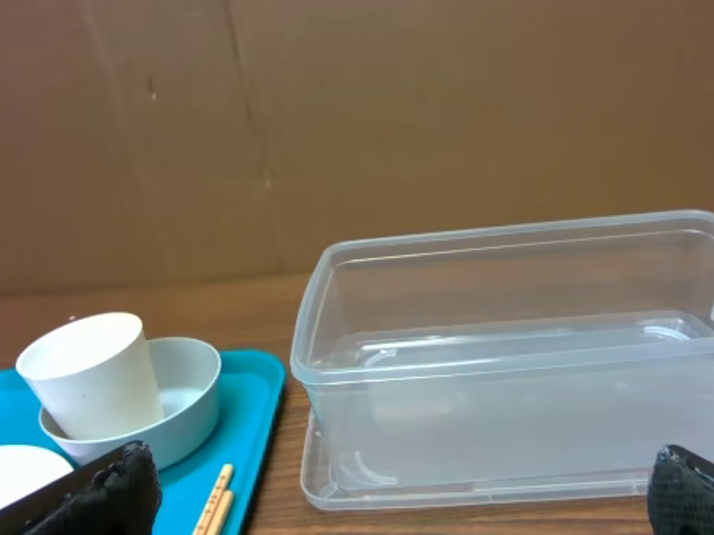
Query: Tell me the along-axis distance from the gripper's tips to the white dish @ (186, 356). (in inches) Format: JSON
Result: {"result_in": 11.1}
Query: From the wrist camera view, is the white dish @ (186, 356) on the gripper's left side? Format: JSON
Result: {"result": true}
